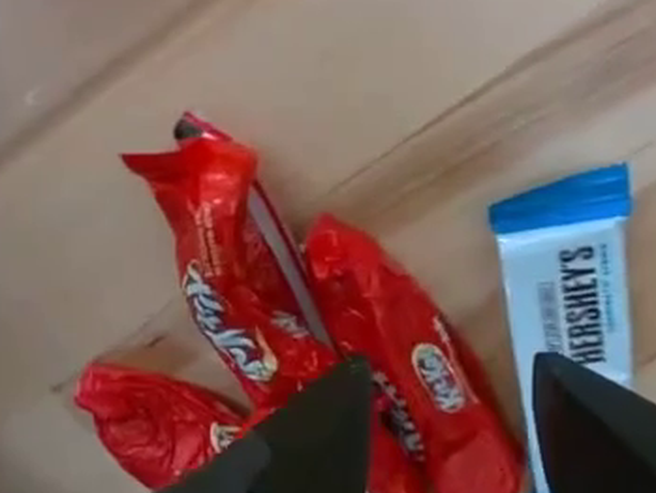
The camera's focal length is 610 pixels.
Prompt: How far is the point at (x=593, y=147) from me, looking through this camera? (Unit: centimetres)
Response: about 14.1 centimetres

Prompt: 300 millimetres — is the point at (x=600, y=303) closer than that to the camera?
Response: yes

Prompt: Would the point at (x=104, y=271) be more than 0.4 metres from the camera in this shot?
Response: no

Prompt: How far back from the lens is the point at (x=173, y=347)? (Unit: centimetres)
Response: about 16.7 centimetres

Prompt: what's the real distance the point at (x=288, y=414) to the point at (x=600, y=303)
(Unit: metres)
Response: about 0.092 metres

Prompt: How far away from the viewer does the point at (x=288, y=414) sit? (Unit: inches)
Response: about 3.1 inches

